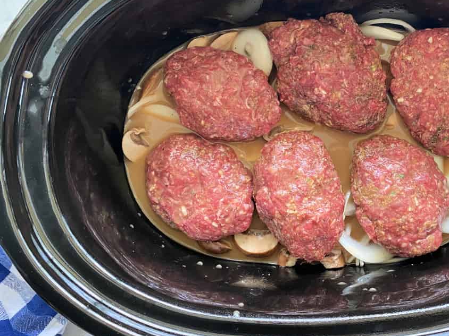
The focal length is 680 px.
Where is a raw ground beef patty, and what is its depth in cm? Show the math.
Position in the image: (300, 195)
Edge pixels: (284, 132), (316, 259)
Apparent size = sqrt((316 - 284)**2 + (259 - 132)**2) = 131 px
Actual size ~ 8.7 cm
Distance from the camera = focal length * actual size / apparent size = 680 * 8.7 / 131 = 45.2 cm
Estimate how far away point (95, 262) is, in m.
0.41
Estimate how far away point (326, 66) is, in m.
0.46
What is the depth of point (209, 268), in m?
0.48
